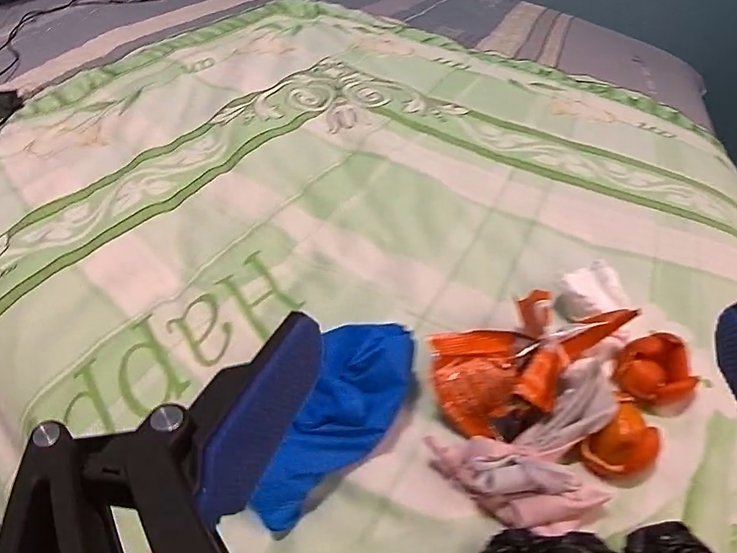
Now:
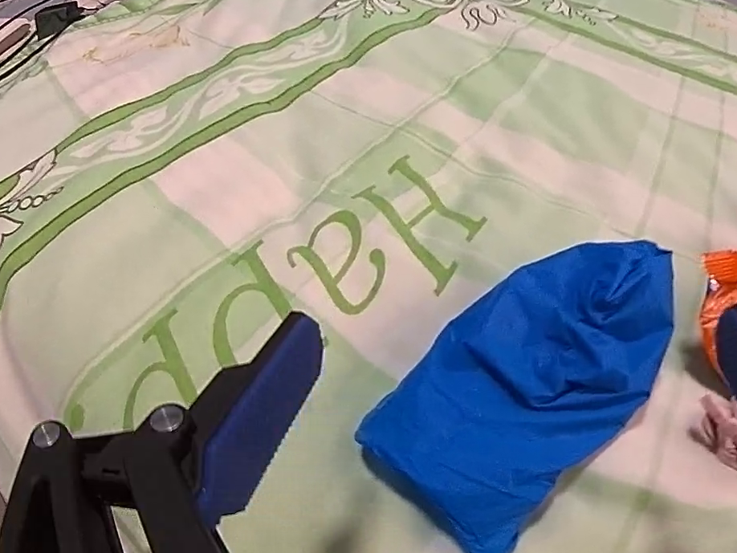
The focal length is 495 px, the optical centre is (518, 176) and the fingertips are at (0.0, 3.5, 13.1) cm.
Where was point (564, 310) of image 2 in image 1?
[329, 369]
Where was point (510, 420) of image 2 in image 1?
[288, 438]
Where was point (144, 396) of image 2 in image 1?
[74, 413]
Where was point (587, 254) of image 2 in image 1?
[350, 332]
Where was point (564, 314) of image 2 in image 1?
[327, 371]
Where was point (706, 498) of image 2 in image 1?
[434, 510]
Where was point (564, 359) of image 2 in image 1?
[321, 402]
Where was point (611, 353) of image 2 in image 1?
[351, 400]
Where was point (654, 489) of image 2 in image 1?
[392, 499]
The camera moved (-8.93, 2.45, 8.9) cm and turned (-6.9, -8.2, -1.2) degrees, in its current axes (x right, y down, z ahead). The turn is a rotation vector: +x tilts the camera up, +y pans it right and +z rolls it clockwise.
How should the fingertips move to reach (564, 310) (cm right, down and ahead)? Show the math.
Match in image 1: (329, 369)
Lens distortion: too large to triangulate
Estimated depth ≈ 18.3 cm
Right of the camera = (x − centre x) × depth / focal length = (564 − 518) × 18.3 / 495 = 1.7 cm
Down from the camera = (y − centre y) × depth / focal length = (310 − 176) × 18.3 / 495 = 5.0 cm
From the fingertips = (right, down, depth) − fingertips = (1.7, 5.0, 18.3) − (0.0, 3.5, 13.1) = (1.7, 1.5, 5.2) cm
Is that point where the fingertips would close? no
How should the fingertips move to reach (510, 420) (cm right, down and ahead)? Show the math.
Match in image 1: (288, 438)
Lens distortion: too large to triangulate
Estimated depth ≈ 15.7 cm
Right of the camera ≈ -0.3 cm
Down from the camera ≈ 8.5 cm
From the fingertips = (right, down, depth) − fingertips = (-0.3, 8.5, 15.7) − (0.0, 3.5, 13.1) = (-0.3, 5.0, 2.6) cm
Is that point where the fingertips would close? no
